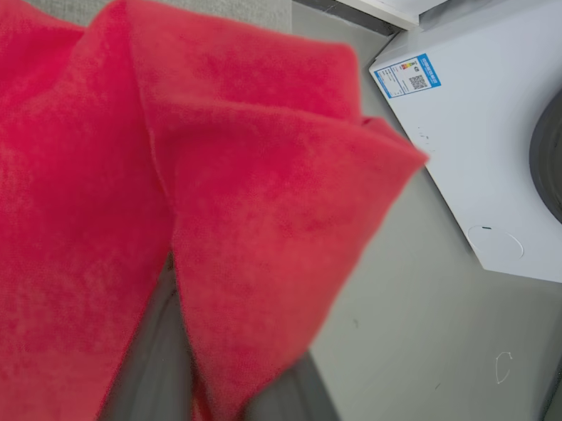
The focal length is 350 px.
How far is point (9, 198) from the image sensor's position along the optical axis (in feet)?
0.33

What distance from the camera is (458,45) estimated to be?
0.68 m

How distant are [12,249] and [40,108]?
0.160ft

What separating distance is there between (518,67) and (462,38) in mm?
104

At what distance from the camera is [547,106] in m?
0.67

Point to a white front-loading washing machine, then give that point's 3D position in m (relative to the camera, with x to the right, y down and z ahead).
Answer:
(469,155), at (0.355, -0.108, 0.740)

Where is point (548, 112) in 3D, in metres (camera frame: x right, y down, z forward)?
(0.448, -0.168, 0.662)

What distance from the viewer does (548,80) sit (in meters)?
0.65

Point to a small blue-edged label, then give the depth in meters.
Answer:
[406,75], 0.731 meters

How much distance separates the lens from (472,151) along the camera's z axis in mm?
735

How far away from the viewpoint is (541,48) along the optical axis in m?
0.61

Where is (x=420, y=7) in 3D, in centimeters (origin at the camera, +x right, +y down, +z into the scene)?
(27.2, -40.2, 72.4)

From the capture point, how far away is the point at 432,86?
0.72m

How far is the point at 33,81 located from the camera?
101 millimetres

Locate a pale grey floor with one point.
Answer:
(397, 326)
